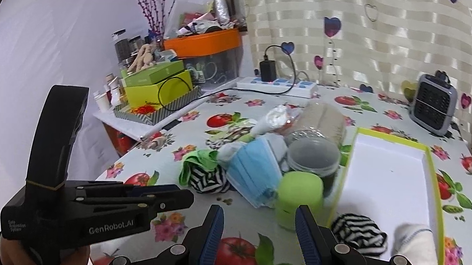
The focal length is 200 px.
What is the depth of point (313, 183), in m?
0.214
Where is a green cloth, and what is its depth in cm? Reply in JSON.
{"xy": [205, 159], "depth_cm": 31.6}
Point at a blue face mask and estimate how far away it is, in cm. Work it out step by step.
Location: (254, 172)
Opposite edges: (241, 147), (270, 206)
Size in the image = √((270 - 241)² + (206 - 147)²) = 66 px
Physical size ≈ 9.1 cm
Distance = focal length · physical size / size in the image = 200 · 9.1 / 66 = 27.6 cm
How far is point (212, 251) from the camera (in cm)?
8.9
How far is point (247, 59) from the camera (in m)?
0.747
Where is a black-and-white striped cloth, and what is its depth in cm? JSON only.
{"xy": [358, 231], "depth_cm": 19.1}
